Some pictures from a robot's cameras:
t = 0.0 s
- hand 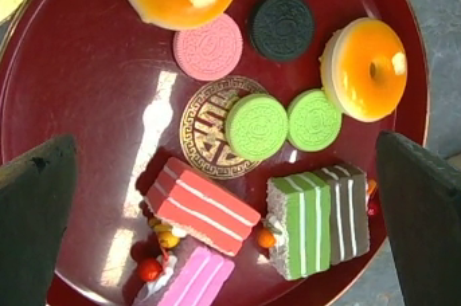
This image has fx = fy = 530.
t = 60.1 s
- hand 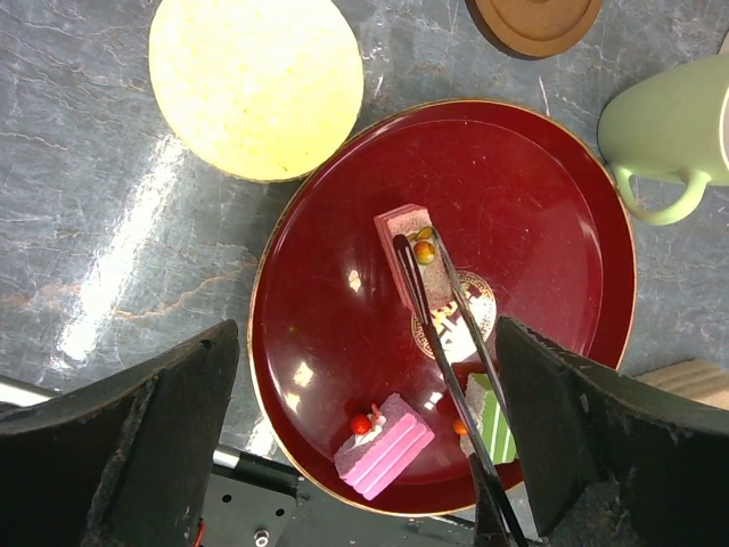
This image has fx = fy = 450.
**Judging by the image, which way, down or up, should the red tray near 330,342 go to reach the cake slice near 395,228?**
up

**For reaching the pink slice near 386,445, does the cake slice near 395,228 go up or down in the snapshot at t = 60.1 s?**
down

